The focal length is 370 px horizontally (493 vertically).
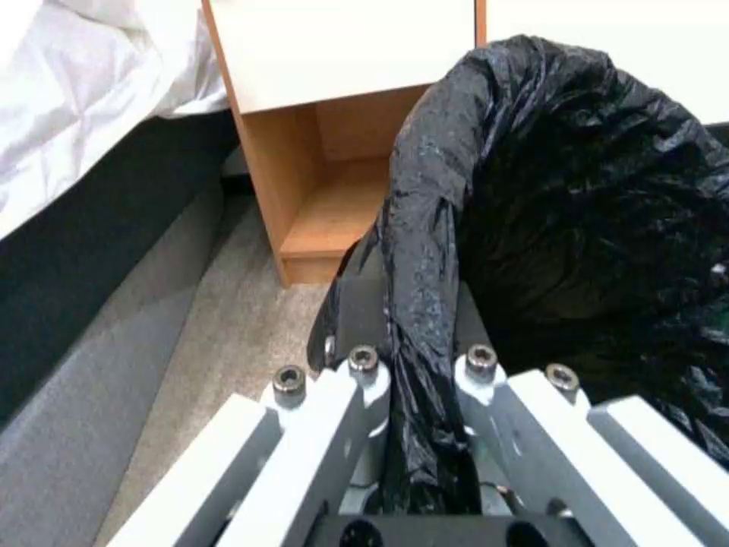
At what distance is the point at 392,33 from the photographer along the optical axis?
1.610 feet

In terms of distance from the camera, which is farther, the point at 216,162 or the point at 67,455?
the point at 216,162

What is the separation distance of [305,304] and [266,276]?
13.1 cm

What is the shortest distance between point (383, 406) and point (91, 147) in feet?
1.497

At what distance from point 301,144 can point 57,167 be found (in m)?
0.495

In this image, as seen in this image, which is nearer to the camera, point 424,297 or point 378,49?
point 424,297

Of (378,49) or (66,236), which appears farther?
(378,49)

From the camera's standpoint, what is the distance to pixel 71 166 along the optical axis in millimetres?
388

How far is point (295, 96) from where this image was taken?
564 millimetres

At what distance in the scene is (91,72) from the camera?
378 millimetres

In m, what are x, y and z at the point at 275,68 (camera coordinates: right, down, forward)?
(-0.133, -0.227, 0.547)

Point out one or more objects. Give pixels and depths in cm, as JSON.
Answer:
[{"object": "black bag", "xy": [531, 190], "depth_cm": 17.6}]

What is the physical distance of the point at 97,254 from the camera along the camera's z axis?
47.8 cm

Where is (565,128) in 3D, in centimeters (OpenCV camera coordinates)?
(8.7, -4.8, 16.2)

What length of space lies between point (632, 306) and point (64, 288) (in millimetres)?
556

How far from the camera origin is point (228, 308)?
0.755 metres

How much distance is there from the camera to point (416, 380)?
0.093 meters

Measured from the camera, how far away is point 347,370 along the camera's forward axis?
0.306 feet
